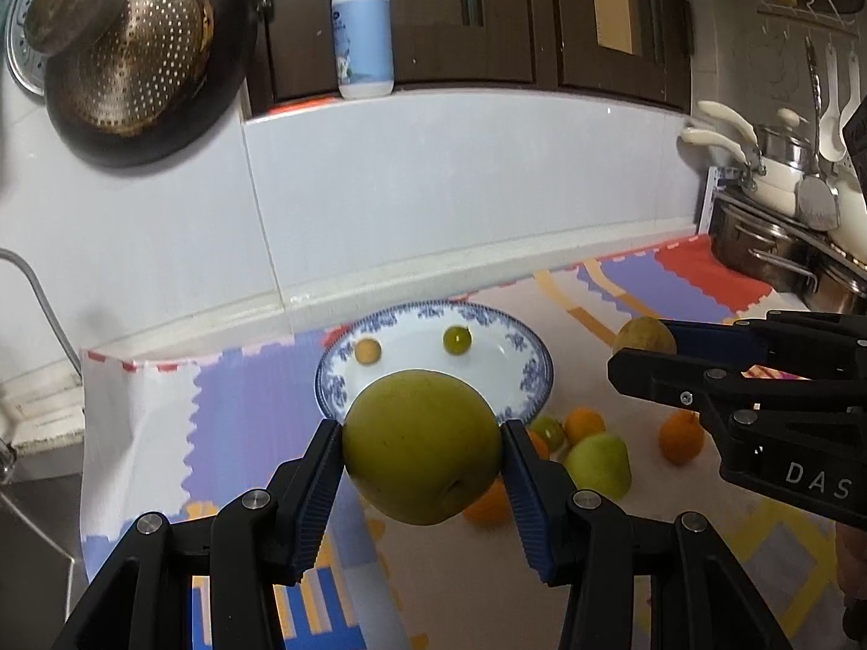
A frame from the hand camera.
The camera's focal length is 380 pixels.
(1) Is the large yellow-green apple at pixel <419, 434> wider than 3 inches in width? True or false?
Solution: False.
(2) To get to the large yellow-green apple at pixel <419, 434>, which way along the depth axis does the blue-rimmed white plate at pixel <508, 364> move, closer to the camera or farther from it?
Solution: closer
